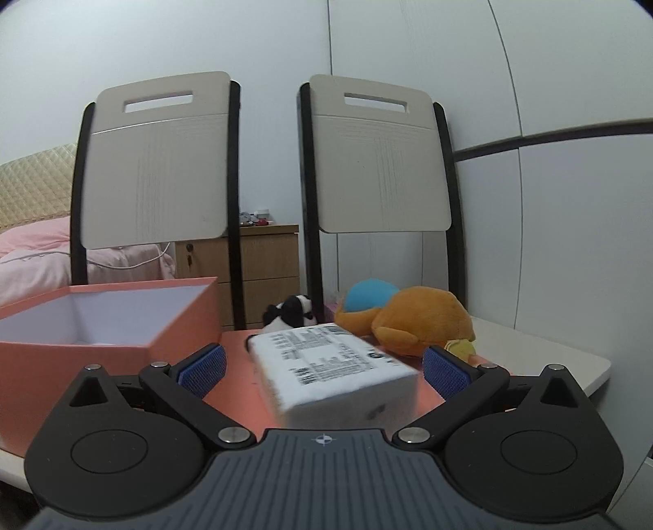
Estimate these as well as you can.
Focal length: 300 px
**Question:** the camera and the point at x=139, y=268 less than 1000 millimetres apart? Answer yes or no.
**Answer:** yes

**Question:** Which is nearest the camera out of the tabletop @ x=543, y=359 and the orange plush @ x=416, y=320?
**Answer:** the orange plush

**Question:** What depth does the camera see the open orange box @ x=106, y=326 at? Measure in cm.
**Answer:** 42 centimetres or so.

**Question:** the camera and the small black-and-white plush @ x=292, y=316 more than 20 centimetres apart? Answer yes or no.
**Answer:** yes

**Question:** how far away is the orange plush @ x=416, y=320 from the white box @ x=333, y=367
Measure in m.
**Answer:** Straight line: 0.14 metres.

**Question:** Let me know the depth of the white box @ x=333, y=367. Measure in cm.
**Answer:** About 18 centimetres.

